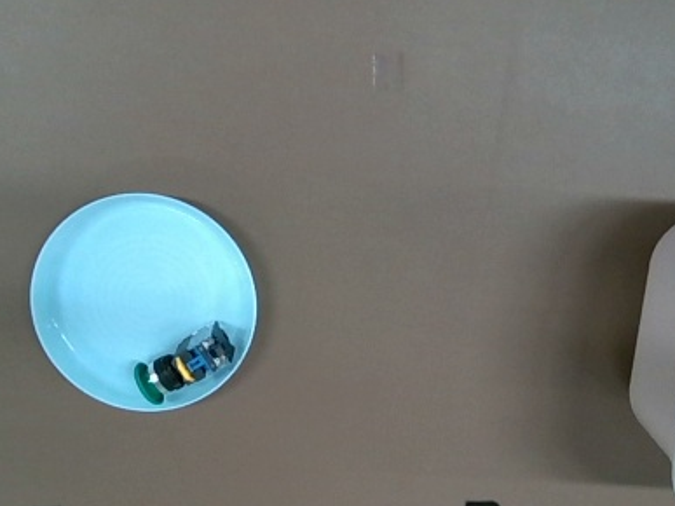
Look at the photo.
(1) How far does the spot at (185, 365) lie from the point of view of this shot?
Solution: ~54.7 cm
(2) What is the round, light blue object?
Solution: It is a plate.
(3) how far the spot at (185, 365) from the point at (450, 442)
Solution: ~24.4 cm
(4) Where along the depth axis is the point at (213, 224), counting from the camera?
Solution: ~54.8 cm
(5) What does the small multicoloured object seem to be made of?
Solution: It seems to be made mostly of plastic.
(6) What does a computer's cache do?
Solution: It keeps often-used data close at hand so it can be reached faster.
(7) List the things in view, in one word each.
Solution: Plate, toy, surface
